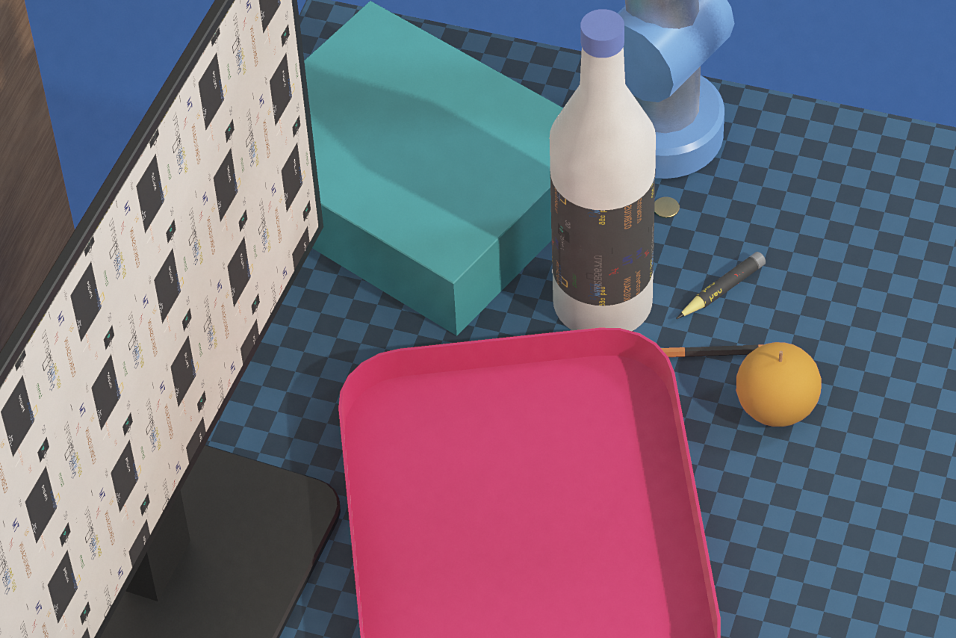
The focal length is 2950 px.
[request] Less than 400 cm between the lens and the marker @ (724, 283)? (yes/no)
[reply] yes
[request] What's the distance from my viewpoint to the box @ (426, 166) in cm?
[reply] ~226 cm
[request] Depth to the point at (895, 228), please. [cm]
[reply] ~229 cm
